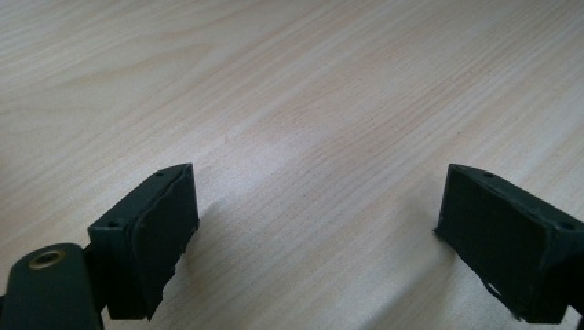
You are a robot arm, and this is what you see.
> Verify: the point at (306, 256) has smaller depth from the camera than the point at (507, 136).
Yep
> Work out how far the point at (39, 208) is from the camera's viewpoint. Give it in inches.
4.2
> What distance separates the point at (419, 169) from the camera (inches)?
4.4
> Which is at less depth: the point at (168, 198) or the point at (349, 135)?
point at (168, 198)
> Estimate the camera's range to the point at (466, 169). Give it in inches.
3.3
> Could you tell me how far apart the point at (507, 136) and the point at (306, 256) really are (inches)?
3.7
